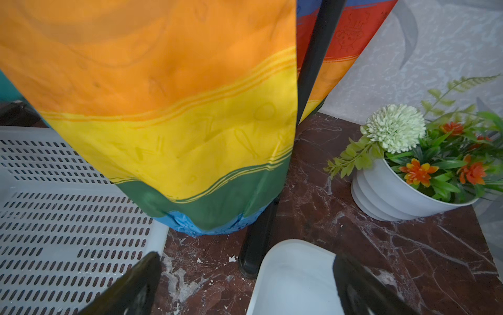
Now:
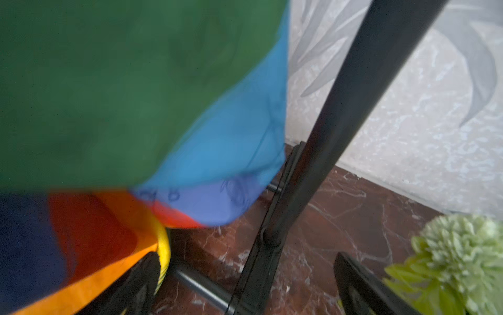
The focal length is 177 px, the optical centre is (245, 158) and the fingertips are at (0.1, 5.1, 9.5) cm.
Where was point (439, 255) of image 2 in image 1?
[371, 128]
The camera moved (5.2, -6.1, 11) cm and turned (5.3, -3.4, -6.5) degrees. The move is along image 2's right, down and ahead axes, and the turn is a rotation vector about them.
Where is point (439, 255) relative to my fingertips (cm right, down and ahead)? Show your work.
Match in image 1: (371, 128)
Lens distortion: small, but non-square pixels can throw off triangulation
Depth by eye ≈ 12.9 cm
Right of the camera ≈ 14.2 cm
Down from the camera ≈ 6.6 cm
From the fingertips = (right, down, depth) - fingertips = (14.2, 6.6, 12.9) - (0.1, 5.1, 9.5) = (14.1, 1.5, 3.4) cm
Would closing now pinch that exact spot? no
